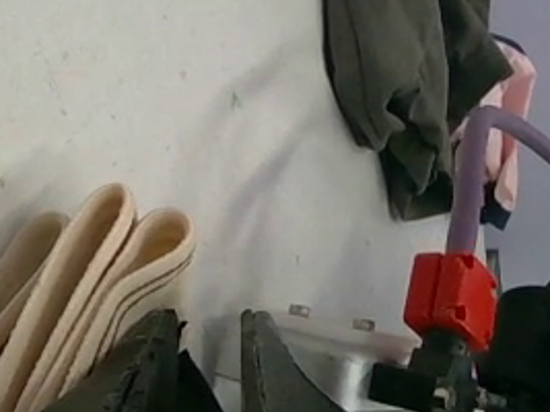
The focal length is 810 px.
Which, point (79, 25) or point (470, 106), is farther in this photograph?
point (470, 106)

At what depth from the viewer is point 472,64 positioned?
47.3 centimetres

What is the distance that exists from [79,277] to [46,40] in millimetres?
45

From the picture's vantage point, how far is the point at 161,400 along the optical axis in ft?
0.386

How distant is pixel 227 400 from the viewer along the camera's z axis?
0.685 feet

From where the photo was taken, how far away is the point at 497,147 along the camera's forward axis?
22.58 inches

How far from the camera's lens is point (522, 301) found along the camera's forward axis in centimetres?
29.2

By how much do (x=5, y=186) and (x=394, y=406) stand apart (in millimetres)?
106

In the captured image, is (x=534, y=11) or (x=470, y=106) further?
(x=534, y=11)

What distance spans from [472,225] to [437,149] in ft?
0.636

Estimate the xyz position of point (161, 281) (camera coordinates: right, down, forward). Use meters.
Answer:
(-0.021, 0.014, 0.150)

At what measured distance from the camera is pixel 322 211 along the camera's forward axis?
30.6 centimetres

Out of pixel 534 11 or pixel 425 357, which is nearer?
pixel 425 357

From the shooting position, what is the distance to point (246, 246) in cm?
23.4

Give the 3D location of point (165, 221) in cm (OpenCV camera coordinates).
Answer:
(-2.1, 0.3, 15.6)

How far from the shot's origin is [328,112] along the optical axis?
32.2cm

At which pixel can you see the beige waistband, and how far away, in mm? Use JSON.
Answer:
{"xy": [66, 303], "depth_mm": 131}
